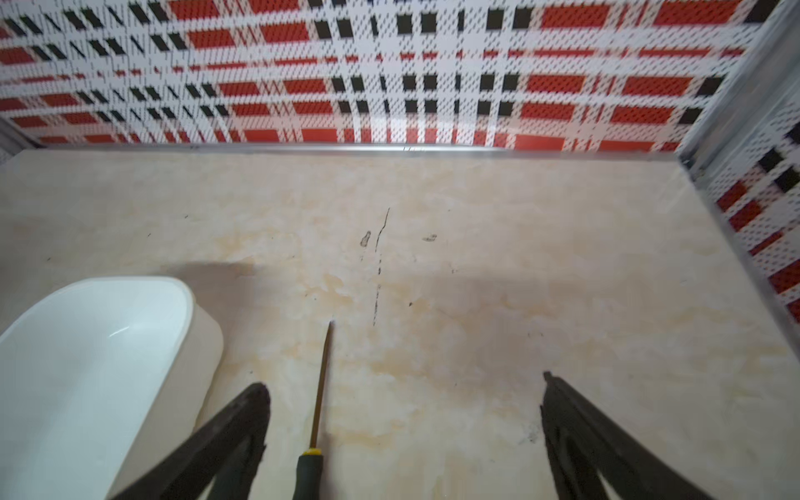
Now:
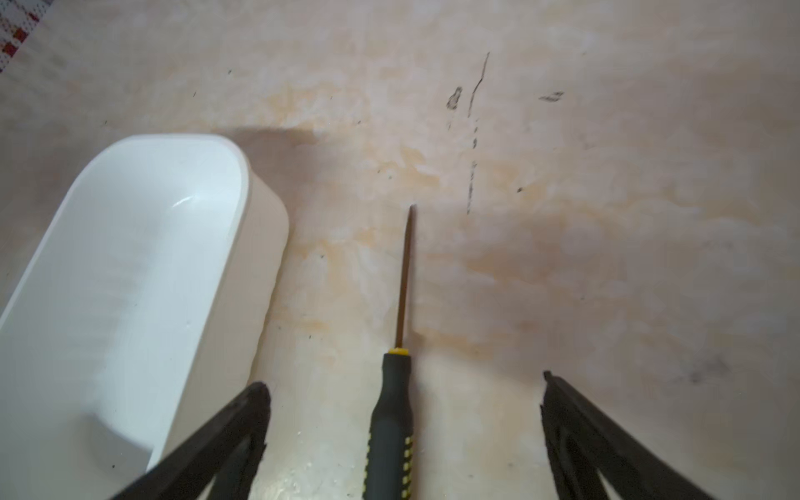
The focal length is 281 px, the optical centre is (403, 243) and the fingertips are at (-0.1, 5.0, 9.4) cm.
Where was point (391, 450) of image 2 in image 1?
out of view
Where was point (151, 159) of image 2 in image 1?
[101, 298]
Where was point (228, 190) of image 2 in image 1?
[170, 320]
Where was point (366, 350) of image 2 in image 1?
[284, 456]
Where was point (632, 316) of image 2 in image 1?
[489, 394]
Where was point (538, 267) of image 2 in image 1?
[424, 363]
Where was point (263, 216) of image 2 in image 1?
[200, 340]
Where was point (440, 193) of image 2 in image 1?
[353, 309]
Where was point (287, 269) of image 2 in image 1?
[216, 388]
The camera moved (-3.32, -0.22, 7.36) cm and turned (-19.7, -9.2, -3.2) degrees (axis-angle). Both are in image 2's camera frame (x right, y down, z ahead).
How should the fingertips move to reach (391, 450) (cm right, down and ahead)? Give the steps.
Match in image 1: out of view, so can't triangulate
Depth ≈ 15.4 cm
Right of the camera ≈ -0.7 cm
Down from the camera ≈ 10.7 cm
Offset = (right, down, depth) - fingertips = (-0.7, 10.7, 15.4) - (-0.1, 5.0, 9.4) = (-0.6, 5.7, 6.0) cm
Between the fingers? no
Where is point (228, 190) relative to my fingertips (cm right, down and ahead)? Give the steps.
Match in image 1: (170, 320)
Lens distortion: small, but non-square pixels can throw off triangulation
Depth ≈ 24.9 cm
Right of the camera ≈ -15.5 cm
Down from the camera ≈ -4.4 cm
Offset = (right, down, depth) - fingertips = (-15.5, -4.4, 24.9) - (-0.1, 5.0, 9.4) = (-15.4, -9.4, 15.5) cm
Between the fingers? no
